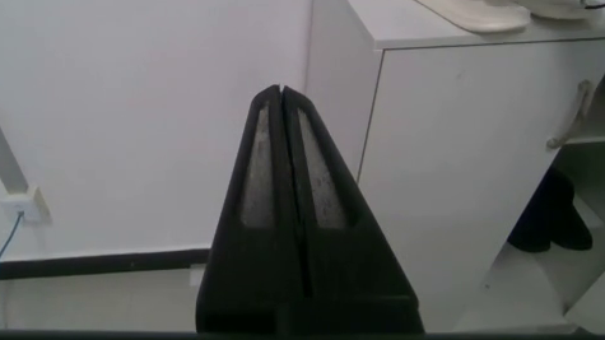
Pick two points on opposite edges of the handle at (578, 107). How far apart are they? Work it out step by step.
Real size ~ 9.2 cm
Edges: (556, 148), (591, 85)
Size in the image = sqrt((591 - 556)**2 + (148 - 85)**2) = 72 px
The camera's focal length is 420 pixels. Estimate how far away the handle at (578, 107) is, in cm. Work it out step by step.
Distance from the camera = focal length * real size / size in the image = 420 * 9.2 / 72 = 53.7 cm
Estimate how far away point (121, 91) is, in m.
0.800
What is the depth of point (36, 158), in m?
0.885
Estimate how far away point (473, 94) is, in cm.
47.5
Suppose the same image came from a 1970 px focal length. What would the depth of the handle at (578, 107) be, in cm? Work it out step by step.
Distance from the camera = focal length * real size / size in the image = 1970 * 9.2 / 72 = 251.7 cm
